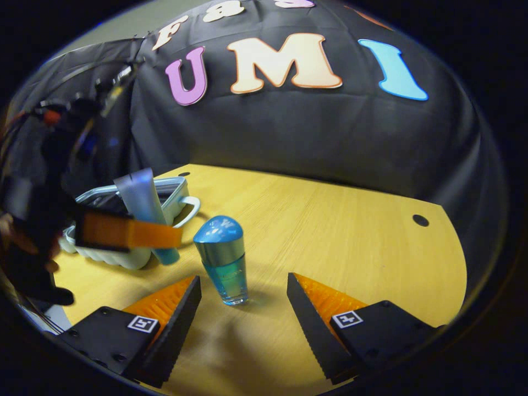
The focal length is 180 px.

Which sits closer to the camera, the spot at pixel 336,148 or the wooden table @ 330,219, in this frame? the wooden table @ 330,219
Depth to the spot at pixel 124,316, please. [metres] approximately 0.052 m
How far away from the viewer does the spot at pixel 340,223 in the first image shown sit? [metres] approximately 0.366 m
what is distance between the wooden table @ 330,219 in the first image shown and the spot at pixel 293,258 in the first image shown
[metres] approximately 0.153 m
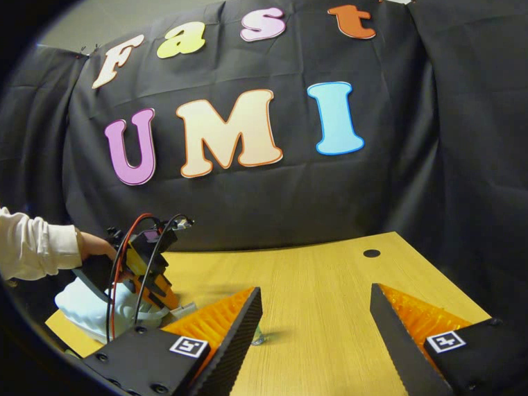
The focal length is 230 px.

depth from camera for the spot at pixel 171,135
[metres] approximately 0.792 m
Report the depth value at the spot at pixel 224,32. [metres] approximately 0.737 m
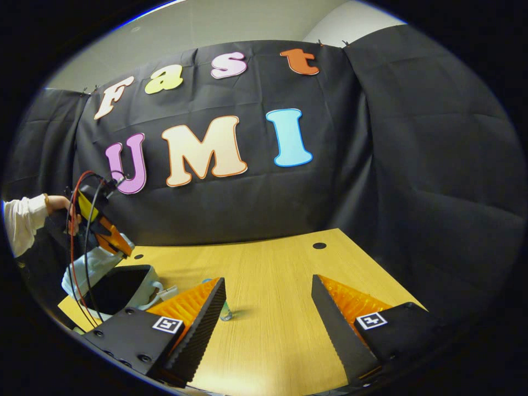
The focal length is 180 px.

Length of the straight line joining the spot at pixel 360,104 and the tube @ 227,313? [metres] approximately 1.219 m
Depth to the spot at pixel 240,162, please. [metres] approximately 0.759 m
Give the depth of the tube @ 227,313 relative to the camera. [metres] approximately 0.336 m
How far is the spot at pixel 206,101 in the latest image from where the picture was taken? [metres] approximately 0.732 m
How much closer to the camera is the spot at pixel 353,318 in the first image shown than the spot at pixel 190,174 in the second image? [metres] 0.739 m
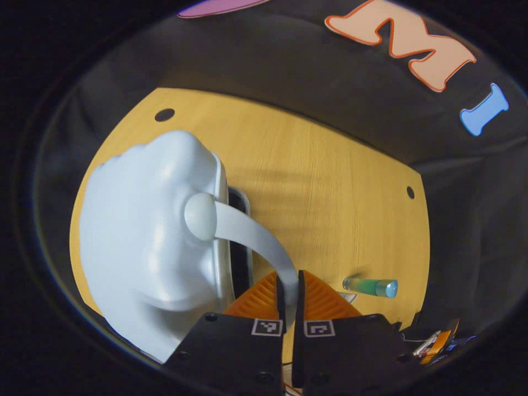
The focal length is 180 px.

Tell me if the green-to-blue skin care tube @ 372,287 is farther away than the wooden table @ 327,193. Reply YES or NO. NO
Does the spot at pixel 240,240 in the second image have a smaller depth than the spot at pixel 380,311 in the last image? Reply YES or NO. NO
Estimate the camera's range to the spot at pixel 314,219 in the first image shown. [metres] approximately 0.389 m
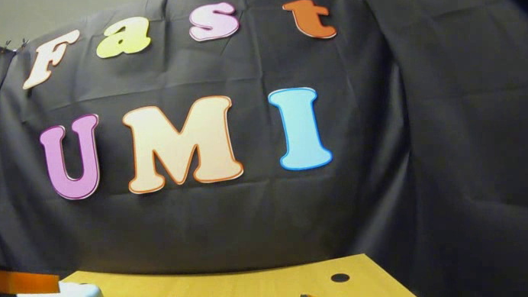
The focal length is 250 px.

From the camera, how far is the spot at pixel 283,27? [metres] approximately 0.938 m
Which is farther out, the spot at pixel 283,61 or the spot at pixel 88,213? the spot at pixel 283,61
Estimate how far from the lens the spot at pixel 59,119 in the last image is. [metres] approximately 0.741 m
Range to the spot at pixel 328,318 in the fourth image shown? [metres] approximately 0.067 m
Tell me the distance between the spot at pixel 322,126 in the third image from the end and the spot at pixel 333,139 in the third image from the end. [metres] approximately 0.086 m
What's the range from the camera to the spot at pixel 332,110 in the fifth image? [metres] approximately 0.870 m
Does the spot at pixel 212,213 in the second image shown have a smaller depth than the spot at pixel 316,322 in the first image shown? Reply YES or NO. NO
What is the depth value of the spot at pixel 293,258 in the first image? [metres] approximately 0.283 m
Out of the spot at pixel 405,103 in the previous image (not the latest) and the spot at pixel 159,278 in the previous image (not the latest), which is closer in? the spot at pixel 159,278 in the previous image (not the latest)
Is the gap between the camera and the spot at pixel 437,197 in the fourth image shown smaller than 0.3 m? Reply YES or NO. NO
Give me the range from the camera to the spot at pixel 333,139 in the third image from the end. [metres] approximately 0.774 m
